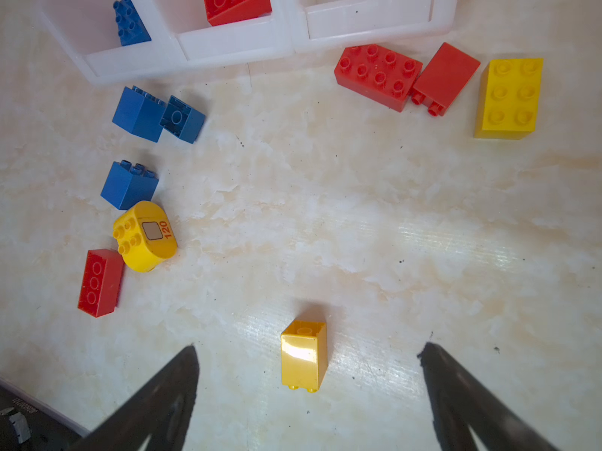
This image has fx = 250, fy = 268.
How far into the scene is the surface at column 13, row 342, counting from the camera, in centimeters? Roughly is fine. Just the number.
37
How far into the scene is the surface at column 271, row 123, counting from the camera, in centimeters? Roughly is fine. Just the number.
25
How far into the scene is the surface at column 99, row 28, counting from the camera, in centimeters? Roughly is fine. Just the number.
28
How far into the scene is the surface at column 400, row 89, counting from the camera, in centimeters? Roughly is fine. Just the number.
20
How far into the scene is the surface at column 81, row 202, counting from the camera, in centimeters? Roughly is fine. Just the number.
33
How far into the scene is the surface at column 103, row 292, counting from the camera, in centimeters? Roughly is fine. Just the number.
29
